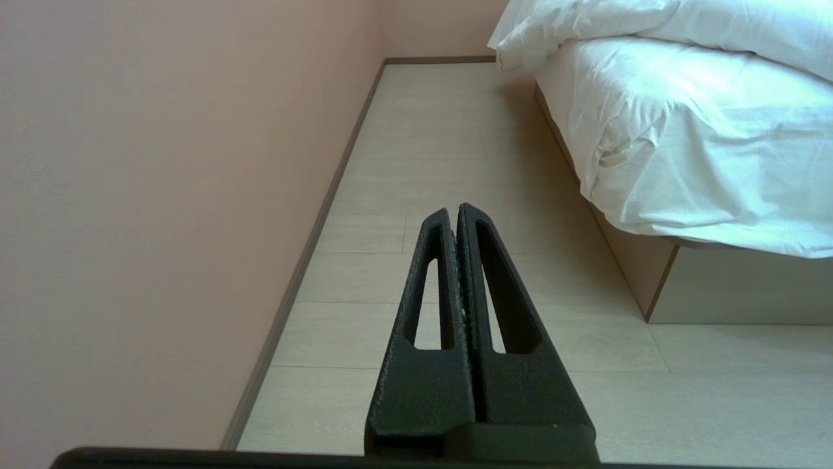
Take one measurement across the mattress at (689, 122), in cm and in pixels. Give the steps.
Actual size ≈ 33.5 cm
Edge pixels: (673, 235), (700, 47)
Apparent size = sqrt((700 - 673)^2 + (235 - 47)^2) = 190 px
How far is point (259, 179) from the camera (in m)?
0.914
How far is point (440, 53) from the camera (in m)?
2.814
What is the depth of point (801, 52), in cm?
65.4
